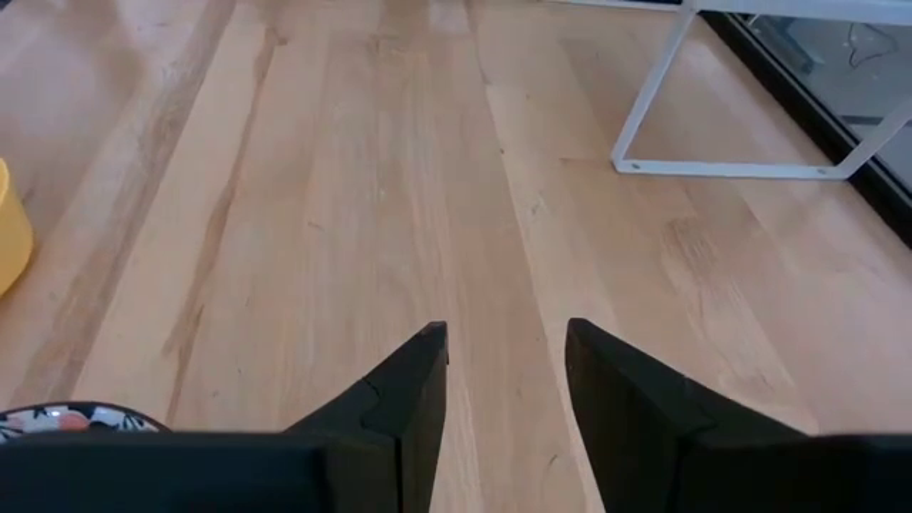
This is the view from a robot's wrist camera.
What's the camera depth reading for the yellow bowl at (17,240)?
a) 9.4 inches
b) 4.3 inches
c) 0.9 inches
d) 2.0 inches
a
left or right of the gripper, the yellow bowl?
a) left
b) right
a
